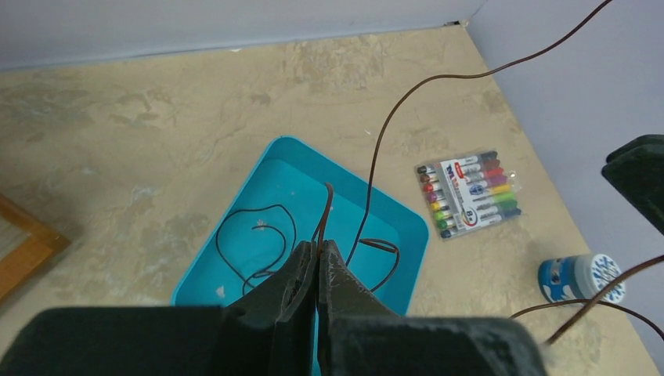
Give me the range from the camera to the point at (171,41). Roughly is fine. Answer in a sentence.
Along the camera's viewing axis, the point at (171,41) is 36 centimetres out.
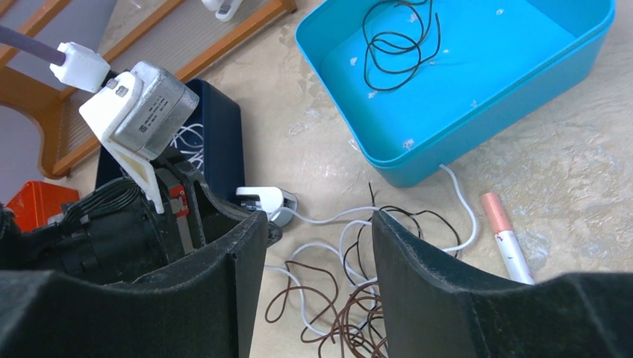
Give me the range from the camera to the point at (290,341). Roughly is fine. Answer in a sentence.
Along the camera's viewing axis, the point at (290,341) is 29 centimetres out.
